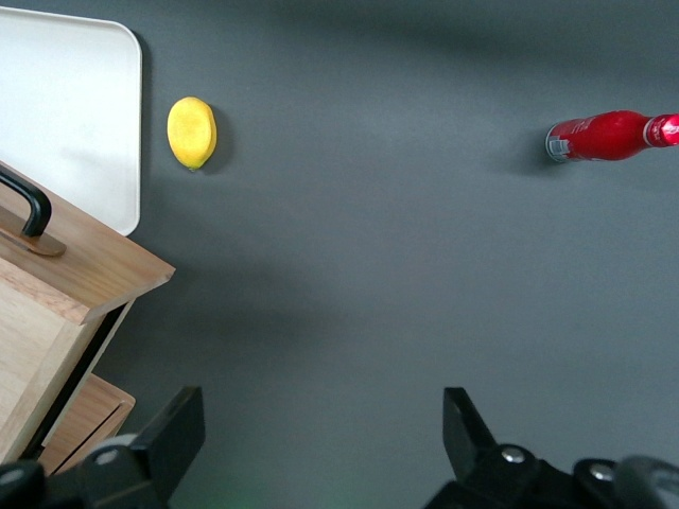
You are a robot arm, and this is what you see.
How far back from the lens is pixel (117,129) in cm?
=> 52.7 centimeters
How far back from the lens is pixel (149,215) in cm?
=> 55.1 centimeters
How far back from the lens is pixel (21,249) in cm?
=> 27.6 centimeters
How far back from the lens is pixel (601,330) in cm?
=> 59.6 centimeters
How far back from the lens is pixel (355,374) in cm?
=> 60.4 centimeters
